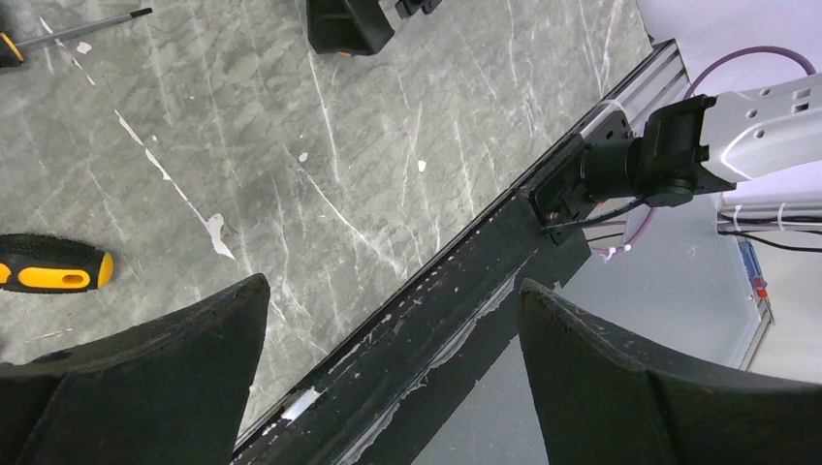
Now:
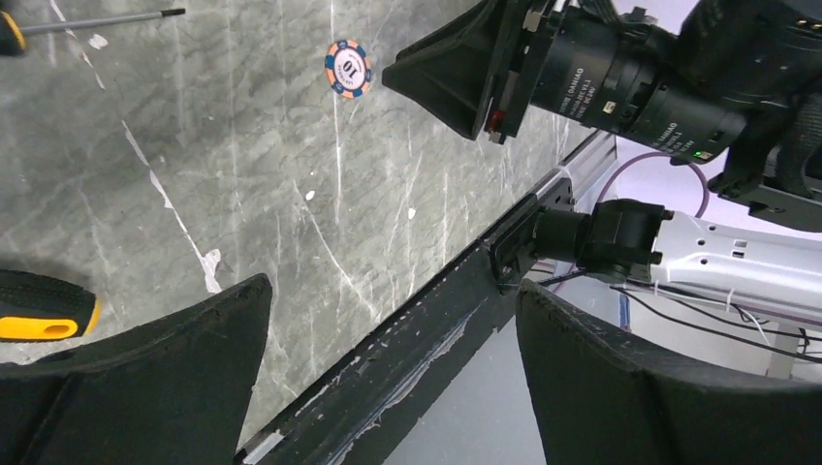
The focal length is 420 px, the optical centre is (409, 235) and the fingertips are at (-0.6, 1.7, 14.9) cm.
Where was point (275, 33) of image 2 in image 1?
[239, 14]
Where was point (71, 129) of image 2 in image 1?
[73, 121]
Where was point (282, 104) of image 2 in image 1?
[258, 76]
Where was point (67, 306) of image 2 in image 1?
[77, 259]
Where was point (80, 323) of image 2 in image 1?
[92, 273]
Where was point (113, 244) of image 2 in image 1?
[124, 214]
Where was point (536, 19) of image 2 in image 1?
out of view
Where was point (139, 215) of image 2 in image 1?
[142, 188]
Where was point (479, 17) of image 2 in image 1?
out of view
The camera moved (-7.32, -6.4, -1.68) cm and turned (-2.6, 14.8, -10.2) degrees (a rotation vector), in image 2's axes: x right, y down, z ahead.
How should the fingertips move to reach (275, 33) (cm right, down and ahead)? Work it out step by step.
In image 1: (239, 14)
Lens distortion: small
Corrected for the turn = (239, 14) rotated by (2.6, -14.8, 10.2) degrees = (142, -88)
Parallax in x = 142 - 275 = -133 px
Pixels from centre = 142 - 409 = -267 px
Depth = (focal length × move right - pixels from centre × move ahead) / parallax = (420 × (-7.32) - (-267) × (-1.68)) / (-133) = (-3074.4 - 448.56) / (-133) = -3522.96 / (-133) = 26.5 cm
Right of the camera ≈ -8.6 cm
Down from the camera ≈ -12.9 cm
From the fingertips = (right, down, depth) - fingertips = (-8.6, -12.9, 26.5) - (-0.6, 1.7, 14.9) = (-8.0, -14.6, 11.6) cm
Is that point where the fingertips would close? no
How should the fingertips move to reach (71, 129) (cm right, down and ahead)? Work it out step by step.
In image 1: (73, 121)
Lens distortion: small
Corrected for the turn = (73, 121) rotated by (2.6, -14.8, 10.2) degrees = (-127, -27)
Parallax in x = -127 - 71 = -198 px
Pixels from centre = -127 - 409 = -536 px
Depth = (focal length × move right - pixels from centre × move ahead) / parallax = (420 × (-7.32) - (-536) × (-1.68)) / (-198) = (-3074.4 - 900.48) / (-198) = -3974.88 / (-198) = 20.1 cm
Right of the camera ≈ -16.5 cm
Down from the camera ≈ -5.1 cm
From the fingertips = (right, down, depth) - fingertips = (-16.5, -5.1, 20.1) - (-0.6, 1.7, 14.9) = (-15.9, -6.8, 5.2) cm
Is that point where the fingertips would close? no
